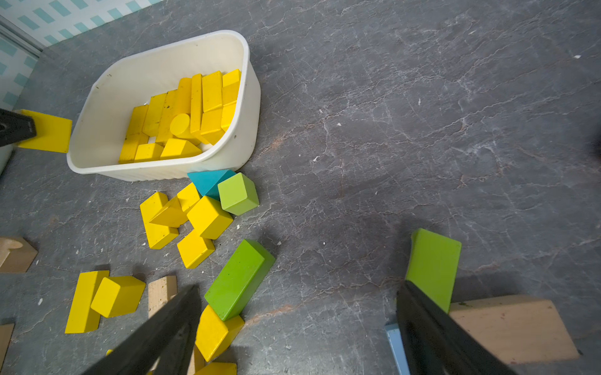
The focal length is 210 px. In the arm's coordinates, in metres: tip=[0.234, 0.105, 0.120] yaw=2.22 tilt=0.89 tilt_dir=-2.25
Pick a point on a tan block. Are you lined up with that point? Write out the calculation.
Tan block: at (513, 327)
Spot straight below the gripper: (329, 289)
Gap right in the image ≈ 0.118 m
Gap up in the image ≈ -0.017 m
Image right, in the arm's axes = (cos(yaw), sin(yaw)) = (cos(2.22), sin(2.22)) = (-0.605, 0.797)
Image up, in the arm's axes = (-sin(yaw), cos(yaw)) = (-0.797, -0.605)
Move = gap right × image right + gap up × image up = 0.118 × (-0.605, 0.797) + (-0.017) × (-0.797, -0.605) = (-0.058, 0.104) m
Goal = tip + move = (0.234, 0.105) + (-0.058, 0.104) = (0.176, 0.209) m
Length of the move = √((-0.058)² + 0.104²) = 0.119 m
Lined up (within 0.02 m)? 0.119 ≥ 0.02, so no
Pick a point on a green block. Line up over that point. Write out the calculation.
Green block: at (435, 265)
Spot straight below the gripper: (329, 289)
Gap right in the image ≈ 0.081 m
Gap up in the image ≈ 0.018 m
Image right, in the arm's axes = (cos(yaw), sin(yaw)) = (cos(2.22), sin(2.22)) = (-0.605, 0.797)
Image up, in the arm's axes = (-sin(yaw), cos(yaw)) = (-0.797, -0.605)
Move = gap right × image right + gap up × image up = 0.081 × (-0.605, 0.797) + 0.018 × (-0.797, -0.605) = (-0.063, 0.054) m
Goal = tip + move = (0.234, 0.105) + (-0.063, 0.054) = (0.171, 0.159) m
Length of the move = √((-0.063)² + 0.054²) = 0.083 m
Lined up already (within 0.02 m)? 0.083 ≥ 0.02, so no
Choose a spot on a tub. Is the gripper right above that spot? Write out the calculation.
Tub: at (162, 52)
Spot straight below the gripper: (329, 289)
Gap right in the image ≈ -0.202 m
Gap up in the image ≈ 0.268 m
Image right, in the arm's axes = (cos(yaw), sin(yaw)) = (cos(2.22), sin(2.22)) = (-0.605, 0.797)
Image up, in the arm's axes = (-sin(yaw), cos(yaw)) = (-0.797, -0.605)
Move = gap right × image right + gap up × image up = -0.202 × (-0.605, 0.797) + 0.268 × (-0.797, -0.605) = (-0.091, -0.323) m
Goal = tip + move = (0.234, 0.105) + (-0.091, -0.323) = (0.143, -0.218) m
Length of the move = √((-0.091)² + (-0.323)²) = 0.336 m
Lined up (within 0.02 m)? 0.336 ≥ 0.02, so no
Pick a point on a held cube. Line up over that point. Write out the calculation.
Held cube: at (49, 129)
Spot straight below the gripper: (329, 289)
Gap right in the image ≈ -0.269 m
Gap up in the image ≈ 0.137 m
Image right, in the arm's axes = (cos(yaw), sin(yaw)) = (cos(2.22), sin(2.22)) = (-0.605, 0.797)
Image up, in the arm's axes = (-sin(yaw), cos(yaw)) = (-0.797, -0.605)
Move = gap right × image right + gap up × image up = -0.269 × (-0.605, 0.797) + 0.137 × (-0.797, -0.605) = (0.054, -0.297) m
Goal = tip + move = (0.234, 0.105) + (0.054, -0.297) = (0.288, -0.192) m
Length of the move = √(0.054² + (-0.297)²) = 0.302 m
Lined up already (within 0.02 m)? 0.302 ≥ 0.02, so no
